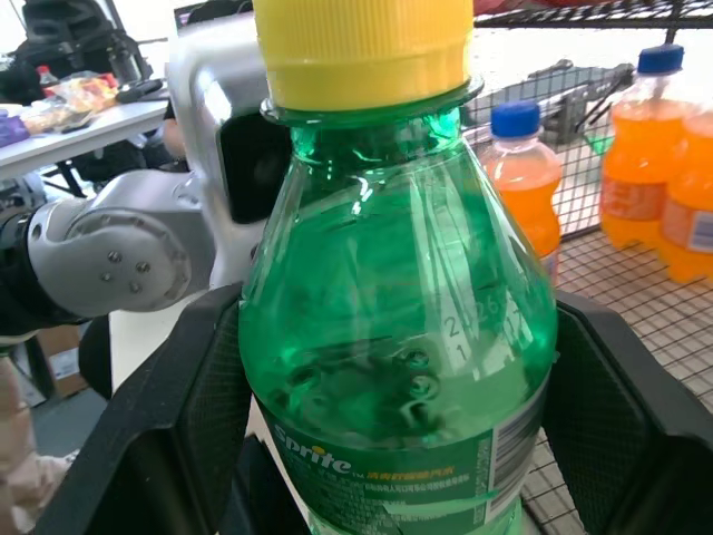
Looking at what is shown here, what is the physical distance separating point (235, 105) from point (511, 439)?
0.284ft

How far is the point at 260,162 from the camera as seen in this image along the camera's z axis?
0.108 meters

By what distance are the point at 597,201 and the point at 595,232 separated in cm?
3.7

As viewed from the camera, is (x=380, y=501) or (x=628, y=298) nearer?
(x=380, y=501)

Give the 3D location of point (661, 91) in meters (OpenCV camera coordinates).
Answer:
(0.227, -0.129, 0.320)

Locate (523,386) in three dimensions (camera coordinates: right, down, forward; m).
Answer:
(0.026, 0.018, 0.066)

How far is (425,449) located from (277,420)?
0.024 metres

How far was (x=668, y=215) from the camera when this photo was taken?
330 millimetres

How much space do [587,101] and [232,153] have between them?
0.642 metres

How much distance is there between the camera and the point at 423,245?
0.064m

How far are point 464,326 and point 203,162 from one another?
8.3 centimetres

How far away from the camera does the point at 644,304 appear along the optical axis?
32.3 centimetres

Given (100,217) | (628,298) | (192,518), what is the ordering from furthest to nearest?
(628,298) → (100,217) → (192,518)

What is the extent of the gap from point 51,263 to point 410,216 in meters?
0.191

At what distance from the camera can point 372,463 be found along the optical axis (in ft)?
0.213

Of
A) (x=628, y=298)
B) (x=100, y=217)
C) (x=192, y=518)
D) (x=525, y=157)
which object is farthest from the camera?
(x=628, y=298)

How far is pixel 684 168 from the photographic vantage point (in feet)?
1.018

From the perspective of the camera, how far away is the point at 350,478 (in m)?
0.068

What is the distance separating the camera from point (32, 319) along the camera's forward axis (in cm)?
20.7

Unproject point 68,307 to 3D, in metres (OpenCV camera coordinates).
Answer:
(-0.133, 0.019, 0.204)

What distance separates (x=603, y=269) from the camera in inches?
14.40

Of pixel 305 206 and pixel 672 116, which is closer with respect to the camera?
pixel 305 206

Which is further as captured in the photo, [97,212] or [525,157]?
[525,157]
